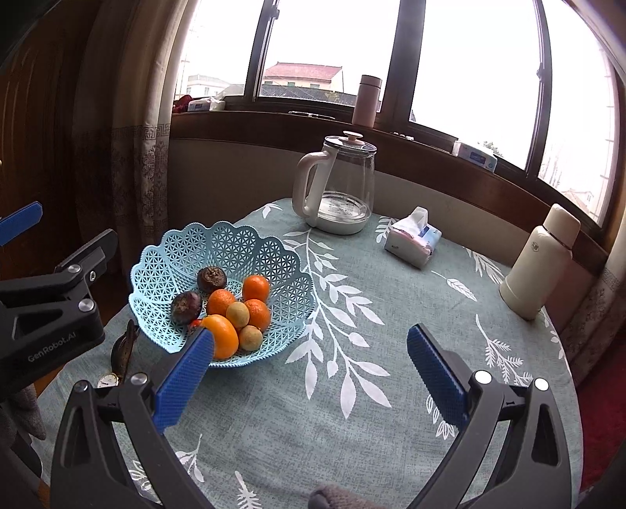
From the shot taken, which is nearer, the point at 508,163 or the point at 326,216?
the point at 326,216

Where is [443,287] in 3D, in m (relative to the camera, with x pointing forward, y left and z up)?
(0.393, -0.244, -0.054)

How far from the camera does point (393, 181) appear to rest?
633 millimetres

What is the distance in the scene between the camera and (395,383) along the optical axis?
23.9cm

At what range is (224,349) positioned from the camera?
0.669 ft

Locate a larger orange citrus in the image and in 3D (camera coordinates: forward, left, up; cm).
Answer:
(221, 339), at (20.3, 8.2, -7.4)

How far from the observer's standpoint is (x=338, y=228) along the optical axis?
1.633ft

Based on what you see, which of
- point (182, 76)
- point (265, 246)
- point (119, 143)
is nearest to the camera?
point (265, 246)

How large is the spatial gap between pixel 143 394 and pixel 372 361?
0.255m

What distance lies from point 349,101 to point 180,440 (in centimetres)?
92.7

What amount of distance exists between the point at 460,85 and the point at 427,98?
0.457 feet

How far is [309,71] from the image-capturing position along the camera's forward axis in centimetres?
67.6

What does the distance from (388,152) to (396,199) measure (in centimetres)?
13.8

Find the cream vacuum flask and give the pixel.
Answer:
(538, 266)

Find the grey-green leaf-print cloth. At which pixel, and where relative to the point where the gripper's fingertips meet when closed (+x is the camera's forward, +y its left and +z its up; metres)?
(352, 392), offset (0.097, -0.043, -0.105)

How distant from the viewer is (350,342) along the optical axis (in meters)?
0.282

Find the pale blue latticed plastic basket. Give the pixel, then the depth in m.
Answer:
[244, 251], 0.340 m

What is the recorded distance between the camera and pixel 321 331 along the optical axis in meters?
0.289

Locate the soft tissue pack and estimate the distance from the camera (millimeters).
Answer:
(413, 239), 438 millimeters

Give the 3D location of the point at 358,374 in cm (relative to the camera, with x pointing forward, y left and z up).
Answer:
(24.6, -5.3, -13.0)

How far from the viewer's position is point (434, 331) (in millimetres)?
313

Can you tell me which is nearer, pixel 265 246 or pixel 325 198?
pixel 265 246
